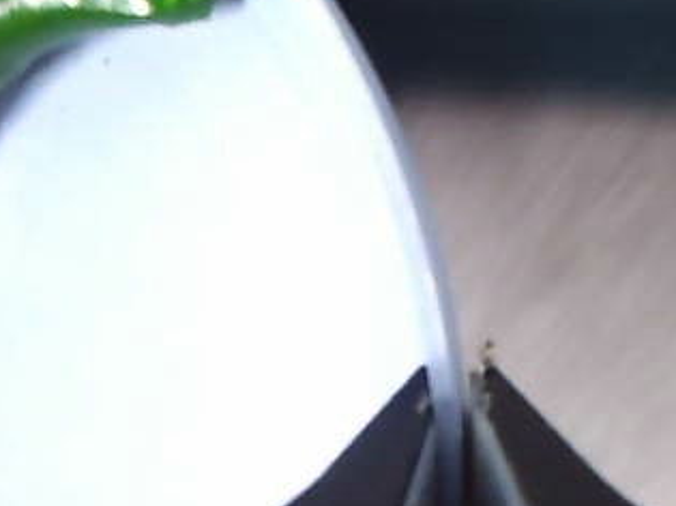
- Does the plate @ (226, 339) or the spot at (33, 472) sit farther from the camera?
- the spot at (33, 472)
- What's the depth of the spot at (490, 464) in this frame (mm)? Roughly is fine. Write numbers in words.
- one hundred three millimetres
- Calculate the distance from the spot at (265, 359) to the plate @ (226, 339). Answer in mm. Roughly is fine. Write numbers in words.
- nine millimetres
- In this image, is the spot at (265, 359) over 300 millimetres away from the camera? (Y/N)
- N
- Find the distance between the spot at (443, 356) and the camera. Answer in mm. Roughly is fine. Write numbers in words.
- one hundred seventeen millimetres
